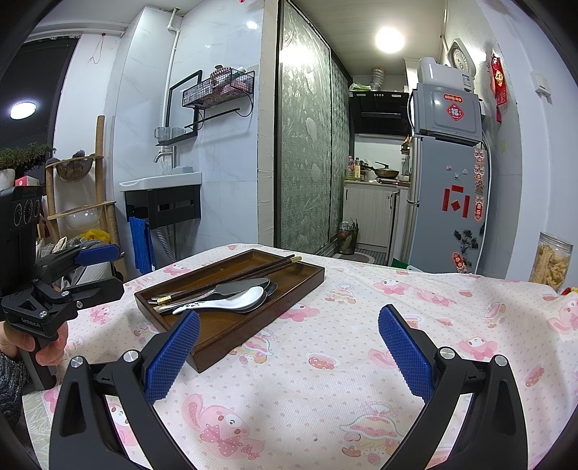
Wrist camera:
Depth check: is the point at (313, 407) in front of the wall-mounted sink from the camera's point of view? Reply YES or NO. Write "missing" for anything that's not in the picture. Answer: YES
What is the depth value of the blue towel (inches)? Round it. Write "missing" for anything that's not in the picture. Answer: About 41 inches from the camera.
